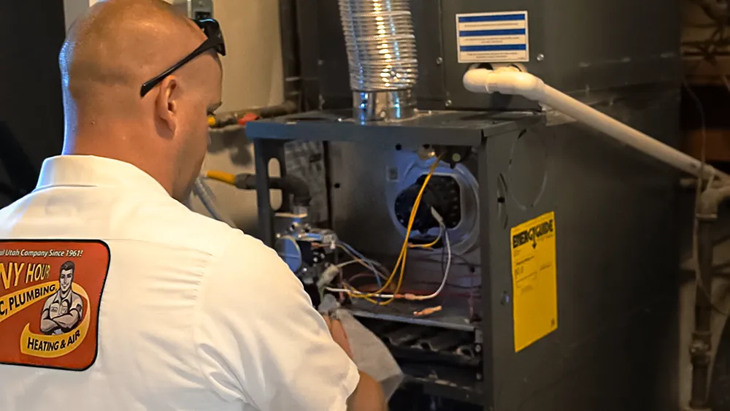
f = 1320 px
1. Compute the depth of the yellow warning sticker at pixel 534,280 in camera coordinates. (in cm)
194.9 centimeters
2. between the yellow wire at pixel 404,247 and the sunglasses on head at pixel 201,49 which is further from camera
the yellow wire
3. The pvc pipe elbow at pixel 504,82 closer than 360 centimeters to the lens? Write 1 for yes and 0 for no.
1
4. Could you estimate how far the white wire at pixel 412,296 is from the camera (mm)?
2034 millimeters
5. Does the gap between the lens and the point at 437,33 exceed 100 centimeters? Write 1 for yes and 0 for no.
1
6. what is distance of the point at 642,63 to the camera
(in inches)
84.8 inches
